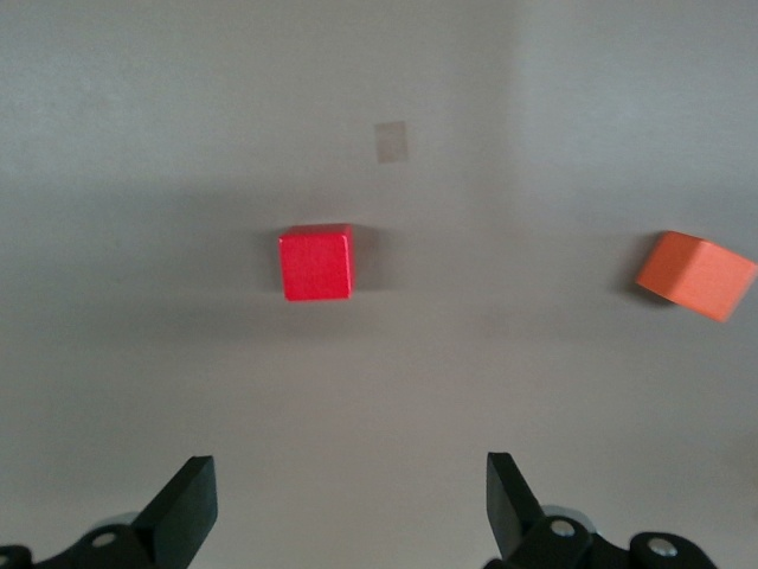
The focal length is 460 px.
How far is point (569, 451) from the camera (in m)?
0.432
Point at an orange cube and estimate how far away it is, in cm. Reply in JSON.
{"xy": [698, 274], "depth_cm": 33.5}
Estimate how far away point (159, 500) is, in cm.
12.1
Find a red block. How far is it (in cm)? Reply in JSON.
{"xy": [316, 264], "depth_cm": 33.1}
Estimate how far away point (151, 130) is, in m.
0.347
